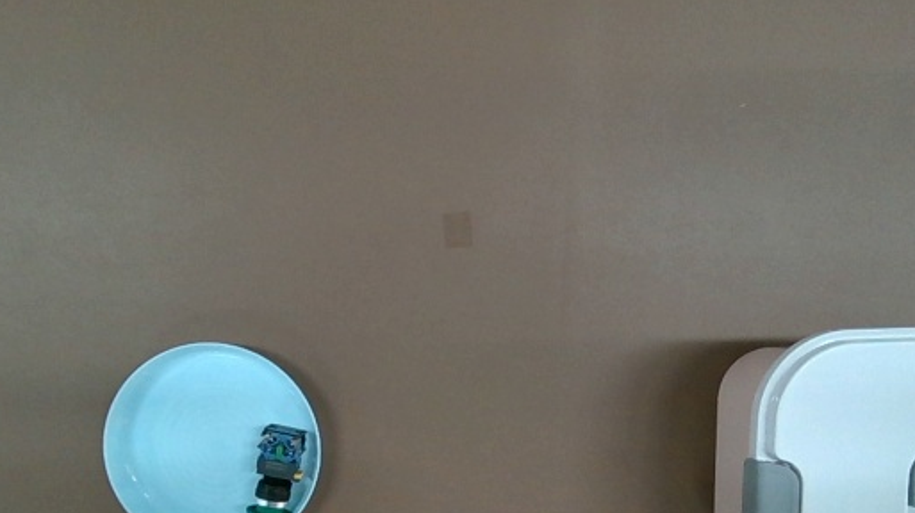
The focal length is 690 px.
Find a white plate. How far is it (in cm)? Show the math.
Pixel: (188, 419)
Endpoints: (104, 447), (320, 447)
Span in the image = 320 − 104 = 216 px
Real span ≈ 18.2 cm
Distance = focal length × real span ÷ span in the image = 690 × 18.2 ÷ 216 = 58.1 cm
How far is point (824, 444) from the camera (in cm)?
45.6
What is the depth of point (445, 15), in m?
0.564
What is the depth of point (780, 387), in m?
0.455
